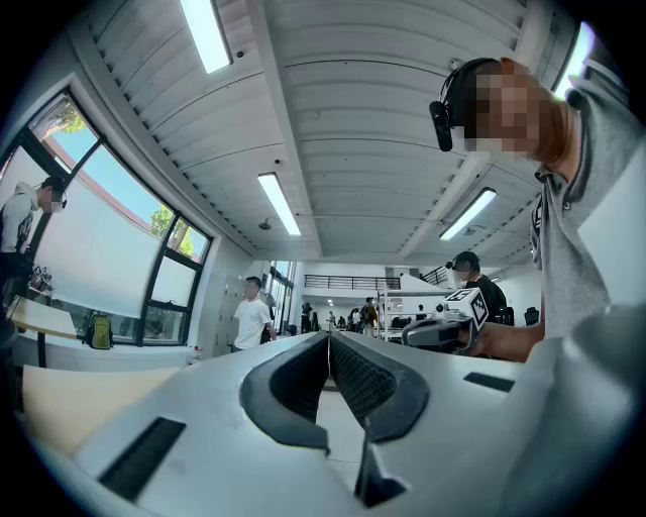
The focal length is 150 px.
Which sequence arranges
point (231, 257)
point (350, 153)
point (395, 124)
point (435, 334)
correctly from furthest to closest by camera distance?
point (231, 257)
point (350, 153)
point (395, 124)
point (435, 334)

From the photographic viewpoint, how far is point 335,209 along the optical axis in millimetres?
2404

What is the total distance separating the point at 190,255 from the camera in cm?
237.2

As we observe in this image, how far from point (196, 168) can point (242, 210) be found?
3.487ft

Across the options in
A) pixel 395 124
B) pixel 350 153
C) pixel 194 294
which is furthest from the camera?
pixel 194 294

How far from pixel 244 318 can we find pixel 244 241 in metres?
2.375

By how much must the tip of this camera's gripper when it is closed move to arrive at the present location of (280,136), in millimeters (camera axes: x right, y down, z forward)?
(-502, -1333, 1204)

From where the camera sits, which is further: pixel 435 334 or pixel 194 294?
pixel 194 294

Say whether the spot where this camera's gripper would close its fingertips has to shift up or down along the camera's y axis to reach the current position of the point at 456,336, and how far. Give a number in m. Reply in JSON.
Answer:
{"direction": "down", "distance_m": 0.078}

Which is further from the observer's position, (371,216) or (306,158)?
(371,216)

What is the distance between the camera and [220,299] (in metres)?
2.303

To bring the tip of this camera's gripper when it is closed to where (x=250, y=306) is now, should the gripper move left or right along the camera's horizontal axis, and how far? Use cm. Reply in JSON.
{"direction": "left", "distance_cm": 97.4}

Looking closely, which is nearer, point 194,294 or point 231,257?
point 194,294

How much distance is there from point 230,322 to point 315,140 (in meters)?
3.201

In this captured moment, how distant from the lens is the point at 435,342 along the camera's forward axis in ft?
0.636

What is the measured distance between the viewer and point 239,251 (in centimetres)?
345.4

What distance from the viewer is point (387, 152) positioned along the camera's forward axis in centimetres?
141.8

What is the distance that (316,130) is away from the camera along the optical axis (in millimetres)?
1267

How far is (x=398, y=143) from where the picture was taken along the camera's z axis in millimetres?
1296

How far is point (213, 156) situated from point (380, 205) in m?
2.415

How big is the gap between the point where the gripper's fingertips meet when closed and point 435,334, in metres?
0.201

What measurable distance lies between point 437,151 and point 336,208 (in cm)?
158.9

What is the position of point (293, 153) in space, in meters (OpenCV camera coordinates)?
(-0.341, -1.050, 1.336)

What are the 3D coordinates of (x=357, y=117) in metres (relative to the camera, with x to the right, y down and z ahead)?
(0.285, -1.318, 1.110)

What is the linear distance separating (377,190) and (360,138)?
30.57 inches

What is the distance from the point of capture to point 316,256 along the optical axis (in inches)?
147.29

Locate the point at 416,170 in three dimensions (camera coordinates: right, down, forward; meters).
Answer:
(1.080, -1.075, 1.546)
